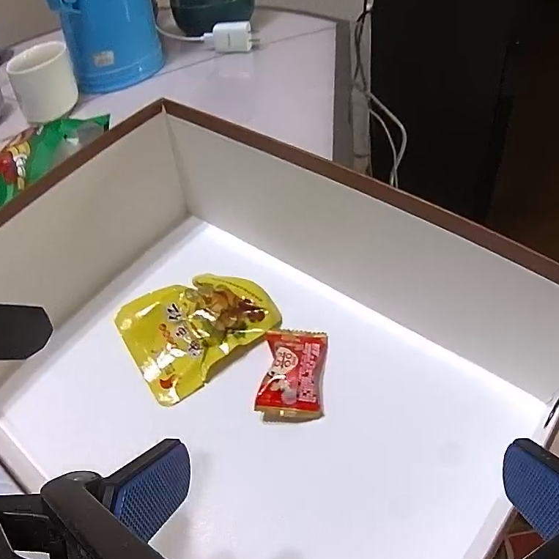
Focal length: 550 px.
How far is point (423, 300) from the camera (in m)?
0.356
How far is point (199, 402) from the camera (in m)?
0.352
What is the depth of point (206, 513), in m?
0.305
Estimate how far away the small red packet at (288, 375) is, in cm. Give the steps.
Physical size: about 3.5 cm
Edge pixels: (266, 374), (321, 377)
Size in the image = sqrt((321 - 266)^2 + (377 - 374)^2) = 55 px
Depth = focal length * physical size / size in the image = 550 * 3.5 / 55 = 35.0 cm
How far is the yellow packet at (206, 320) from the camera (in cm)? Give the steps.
Physical size: about 10.4 cm
Edge pixels: (136, 363), (261, 287)
Size in the image = sqrt((261 - 136)^2 + (363 - 287)^2) = 146 px
Depth = focal length * physical size / size in the image = 550 * 10.4 / 146 = 39.2 cm
